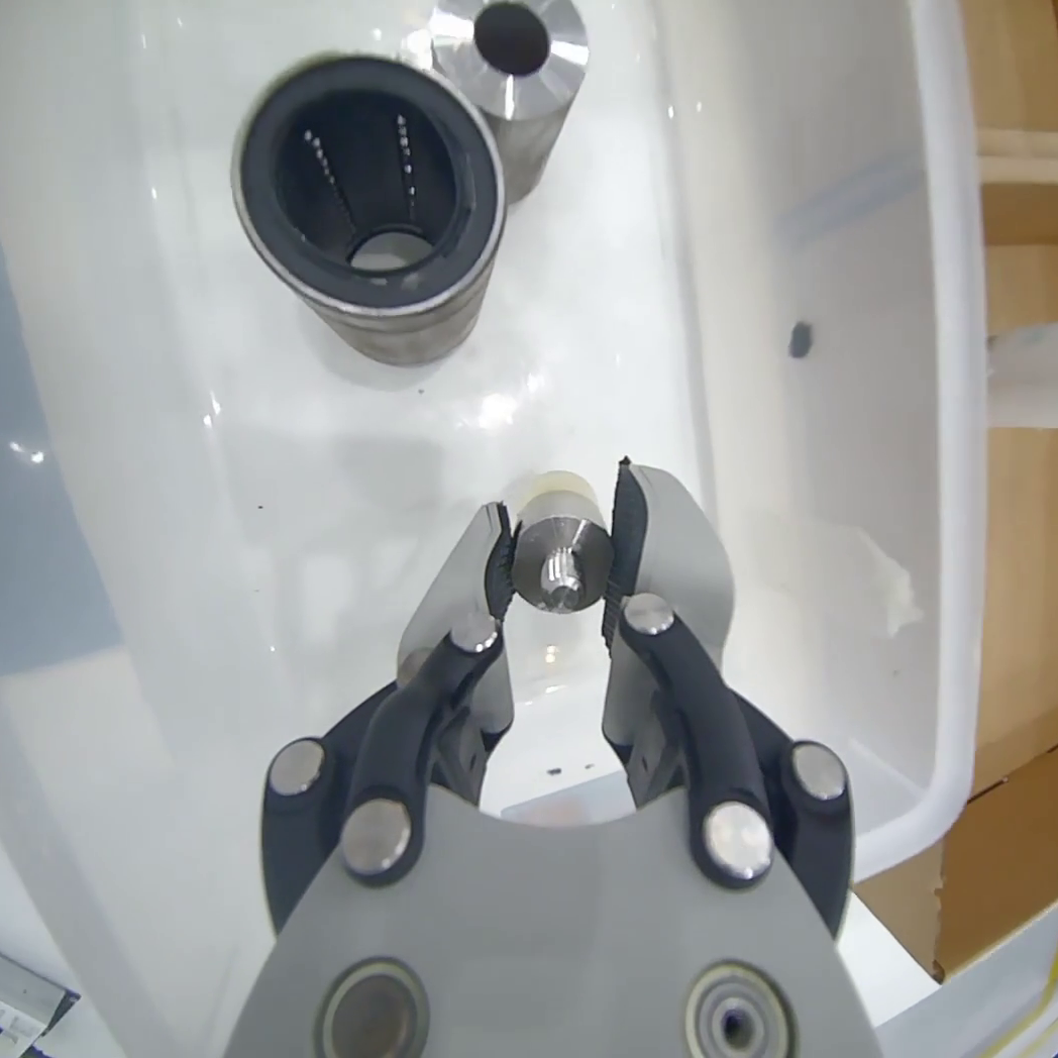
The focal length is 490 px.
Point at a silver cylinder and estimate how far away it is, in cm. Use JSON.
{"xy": [368, 186], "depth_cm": 12.2}
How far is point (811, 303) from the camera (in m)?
0.13
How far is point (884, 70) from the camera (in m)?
0.10
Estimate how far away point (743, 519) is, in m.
0.19
